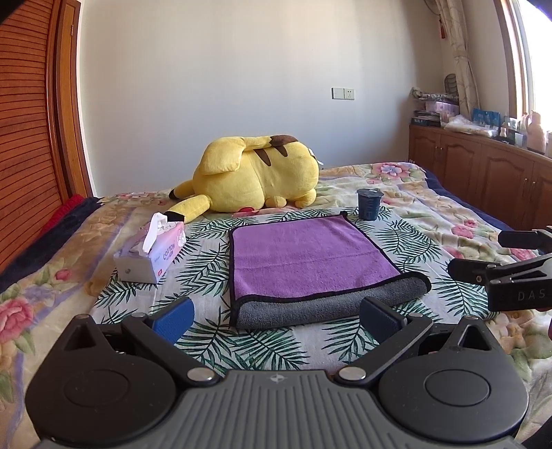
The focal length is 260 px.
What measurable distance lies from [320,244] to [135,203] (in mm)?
704

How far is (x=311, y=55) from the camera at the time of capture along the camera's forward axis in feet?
4.69

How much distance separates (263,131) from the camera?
5.390ft

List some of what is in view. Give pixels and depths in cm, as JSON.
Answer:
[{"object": "bed", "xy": [407, 193], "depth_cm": 85.3}, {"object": "yellow plush toy", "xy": [257, 173], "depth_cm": 74.1}]

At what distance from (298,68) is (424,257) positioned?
62.10 inches

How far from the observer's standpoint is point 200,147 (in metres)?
1.63

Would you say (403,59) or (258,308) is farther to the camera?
(403,59)

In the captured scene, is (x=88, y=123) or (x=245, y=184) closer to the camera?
(x=245, y=184)

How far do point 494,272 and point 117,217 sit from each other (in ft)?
2.88

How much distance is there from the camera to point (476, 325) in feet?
0.24

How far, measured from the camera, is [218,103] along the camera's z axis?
150.8 centimetres

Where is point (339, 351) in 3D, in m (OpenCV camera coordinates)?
(0.070, 0.129, 0.271)

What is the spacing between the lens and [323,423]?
1.72 inches

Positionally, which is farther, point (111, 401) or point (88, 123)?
point (88, 123)

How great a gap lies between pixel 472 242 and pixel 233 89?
159.7 cm

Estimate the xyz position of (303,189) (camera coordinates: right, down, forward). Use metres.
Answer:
(0.075, -0.154, 0.774)

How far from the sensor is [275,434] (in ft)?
0.13

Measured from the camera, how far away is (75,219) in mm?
647
